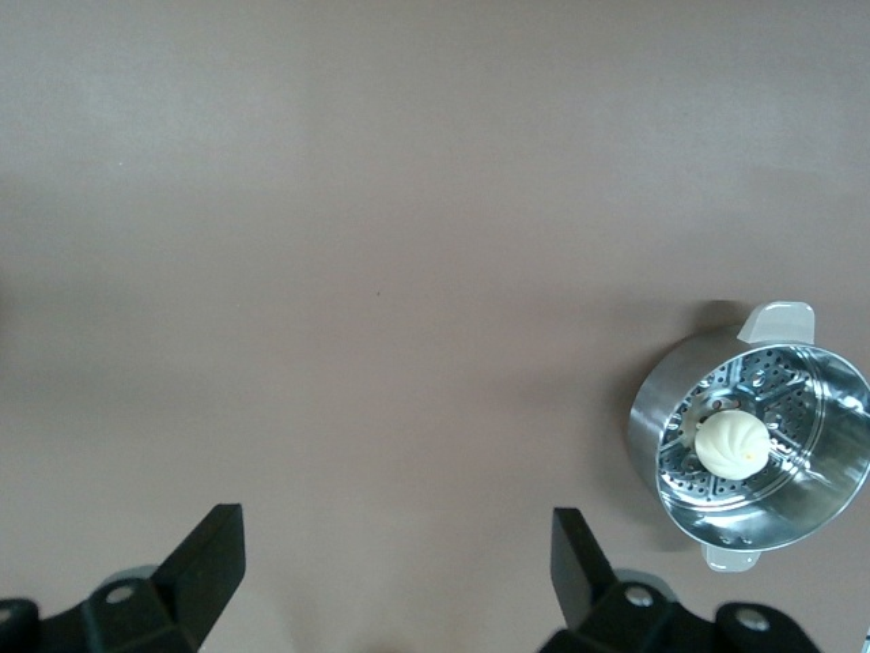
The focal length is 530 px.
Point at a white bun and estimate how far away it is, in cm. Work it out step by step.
Location: (734, 442)
Endpoints: (712, 414), (752, 474)
Span in pixels = sqrt((752 - 712)**2 + (474 - 414)**2) = 72 px
True span ~ 7.5 cm
Distance = focal length * true span / span in pixels = 530 * 7.5 / 72 = 55.2 cm
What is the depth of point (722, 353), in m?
0.521
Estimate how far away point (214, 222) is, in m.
0.528
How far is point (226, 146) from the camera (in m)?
0.510
